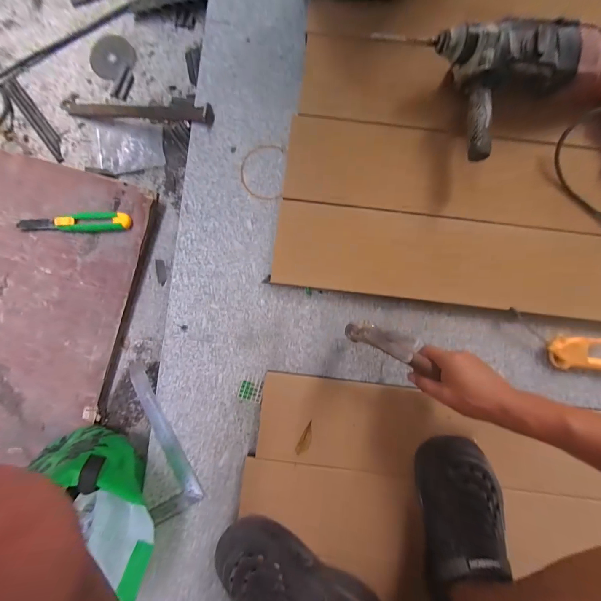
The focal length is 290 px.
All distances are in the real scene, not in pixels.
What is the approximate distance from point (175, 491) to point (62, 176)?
24.57 inches

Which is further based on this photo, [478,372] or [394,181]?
[394,181]

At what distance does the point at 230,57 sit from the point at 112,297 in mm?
506

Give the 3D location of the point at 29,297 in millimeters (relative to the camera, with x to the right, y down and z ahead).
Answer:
(-536, -5, 581)

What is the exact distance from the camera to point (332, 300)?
0.533 m

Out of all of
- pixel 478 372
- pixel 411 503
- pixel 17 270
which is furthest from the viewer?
pixel 17 270

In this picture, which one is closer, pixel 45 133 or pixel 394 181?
pixel 394 181

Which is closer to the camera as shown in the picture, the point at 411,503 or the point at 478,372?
the point at 478,372

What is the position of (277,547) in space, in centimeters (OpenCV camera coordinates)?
(-3.5, 38.1, 45.2)

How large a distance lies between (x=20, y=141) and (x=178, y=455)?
2.357 feet

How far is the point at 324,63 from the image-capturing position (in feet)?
1.550

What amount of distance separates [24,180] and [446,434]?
0.915m

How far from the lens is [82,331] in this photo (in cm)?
57.4

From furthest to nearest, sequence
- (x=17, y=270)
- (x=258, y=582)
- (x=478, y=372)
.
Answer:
(x=17, y=270) → (x=258, y=582) → (x=478, y=372)

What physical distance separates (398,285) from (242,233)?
299 millimetres

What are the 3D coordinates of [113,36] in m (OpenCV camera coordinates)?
(-0.394, -0.554, 0.616)

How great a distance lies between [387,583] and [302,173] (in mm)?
714

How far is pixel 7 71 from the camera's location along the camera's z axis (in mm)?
625

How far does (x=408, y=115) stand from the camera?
1.570 ft

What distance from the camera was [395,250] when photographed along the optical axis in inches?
20.90

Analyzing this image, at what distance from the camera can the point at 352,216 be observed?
54.0 centimetres

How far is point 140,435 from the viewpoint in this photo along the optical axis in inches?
23.54

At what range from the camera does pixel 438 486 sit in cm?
44.8
